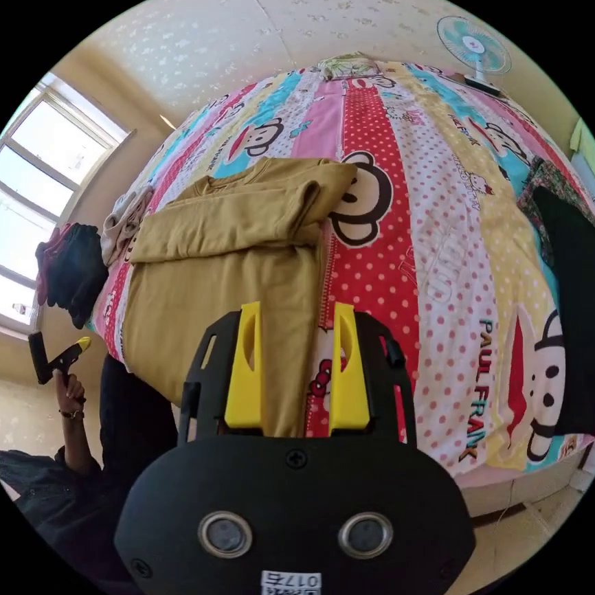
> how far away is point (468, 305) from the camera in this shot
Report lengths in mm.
about 169 millimetres
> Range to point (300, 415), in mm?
about 180 millimetres
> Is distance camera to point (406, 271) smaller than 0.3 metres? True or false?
true
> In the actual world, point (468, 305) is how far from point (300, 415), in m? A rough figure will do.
about 0.23 metres
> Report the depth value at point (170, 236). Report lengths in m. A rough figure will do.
about 0.35 metres
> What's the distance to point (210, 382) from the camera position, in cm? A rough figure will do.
about 7 centimetres
